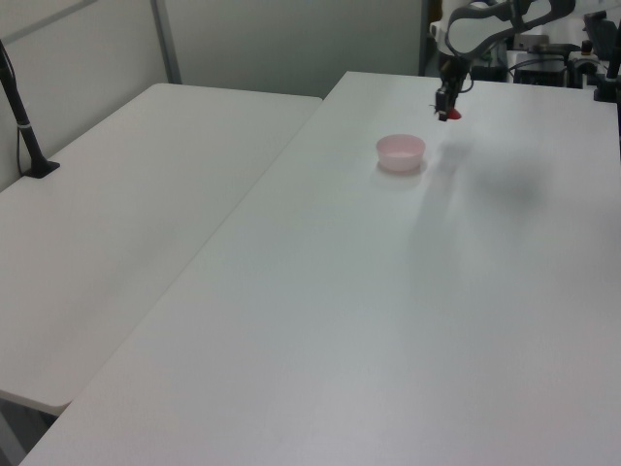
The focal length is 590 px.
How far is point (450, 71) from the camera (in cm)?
133.0
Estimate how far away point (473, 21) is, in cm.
111.8
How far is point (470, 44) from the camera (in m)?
1.14
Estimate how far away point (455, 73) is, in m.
1.33
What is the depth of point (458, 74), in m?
1.33
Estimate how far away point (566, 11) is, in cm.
101.1
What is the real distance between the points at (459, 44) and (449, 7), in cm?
12.7
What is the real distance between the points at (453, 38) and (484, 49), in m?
0.06
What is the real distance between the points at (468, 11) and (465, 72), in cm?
22.2
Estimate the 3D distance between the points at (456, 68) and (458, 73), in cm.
1.4
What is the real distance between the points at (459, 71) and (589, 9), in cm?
34.9
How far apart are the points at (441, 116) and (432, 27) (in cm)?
20.7
